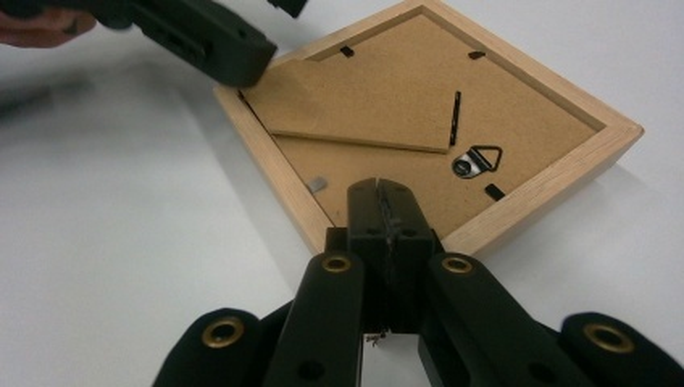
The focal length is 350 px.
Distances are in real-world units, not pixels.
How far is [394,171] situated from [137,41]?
0.690 ft

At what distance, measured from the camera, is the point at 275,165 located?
127 millimetres

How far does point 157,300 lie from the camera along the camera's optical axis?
0.442 ft

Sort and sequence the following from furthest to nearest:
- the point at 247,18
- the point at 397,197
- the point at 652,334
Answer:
1. the point at 247,18
2. the point at 652,334
3. the point at 397,197

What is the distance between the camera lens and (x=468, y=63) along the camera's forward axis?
153 mm

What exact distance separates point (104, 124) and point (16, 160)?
1.77 inches

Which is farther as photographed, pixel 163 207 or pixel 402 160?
pixel 163 207

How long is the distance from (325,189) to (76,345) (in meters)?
0.108

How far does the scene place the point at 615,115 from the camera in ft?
0.413

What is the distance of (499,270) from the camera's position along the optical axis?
0.130 meters

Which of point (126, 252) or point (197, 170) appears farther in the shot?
point (197, 170)

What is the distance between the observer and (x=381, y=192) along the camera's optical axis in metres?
0.087

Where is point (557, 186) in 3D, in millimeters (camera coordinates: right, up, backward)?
(70, 2, -113)

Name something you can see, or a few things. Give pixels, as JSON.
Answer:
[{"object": "hanger", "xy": [475, 162]}]

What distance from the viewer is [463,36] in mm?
161

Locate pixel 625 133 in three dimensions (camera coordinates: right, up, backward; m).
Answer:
(0.099, 0.021, -0.121)

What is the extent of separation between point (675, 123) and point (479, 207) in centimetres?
12.3

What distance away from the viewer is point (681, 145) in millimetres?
153
